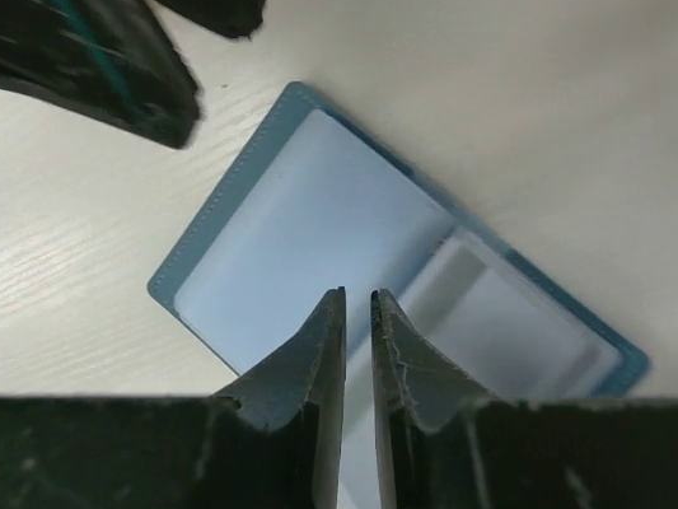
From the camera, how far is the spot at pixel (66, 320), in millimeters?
247 mm
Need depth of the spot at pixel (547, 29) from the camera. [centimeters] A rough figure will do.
18 cm
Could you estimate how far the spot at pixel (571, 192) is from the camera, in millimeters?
180 mm
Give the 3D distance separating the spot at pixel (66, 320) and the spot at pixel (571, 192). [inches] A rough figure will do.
8 in
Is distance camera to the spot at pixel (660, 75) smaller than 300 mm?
yep
